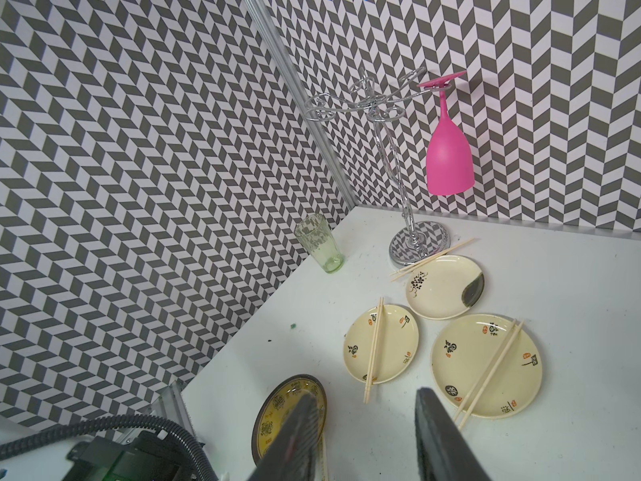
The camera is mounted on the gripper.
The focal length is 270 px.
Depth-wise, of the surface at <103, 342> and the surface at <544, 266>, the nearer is the surface at <544, 266>.
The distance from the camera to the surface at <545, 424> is 11.5 in.
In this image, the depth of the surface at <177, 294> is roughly 27.8 in.
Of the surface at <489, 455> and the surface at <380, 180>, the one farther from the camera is the surface at <380, 180>.
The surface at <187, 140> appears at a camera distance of 26.2 in.
